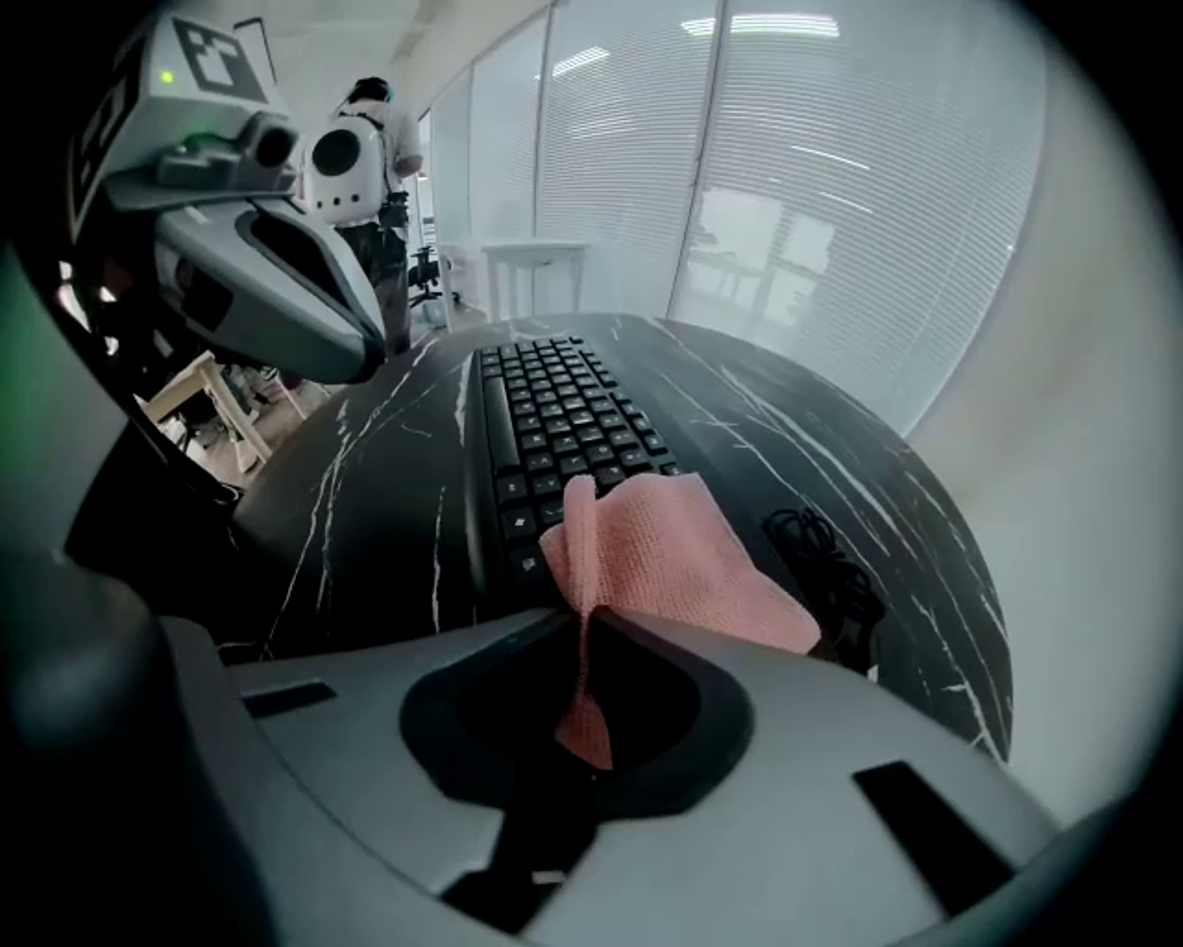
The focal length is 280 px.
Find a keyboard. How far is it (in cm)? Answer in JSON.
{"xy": [551, 415], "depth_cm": 20.0}
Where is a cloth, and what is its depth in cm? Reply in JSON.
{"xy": [655, 548], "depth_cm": 12.8}
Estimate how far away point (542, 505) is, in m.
0.149
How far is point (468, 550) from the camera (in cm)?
14.5
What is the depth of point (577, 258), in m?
1.281
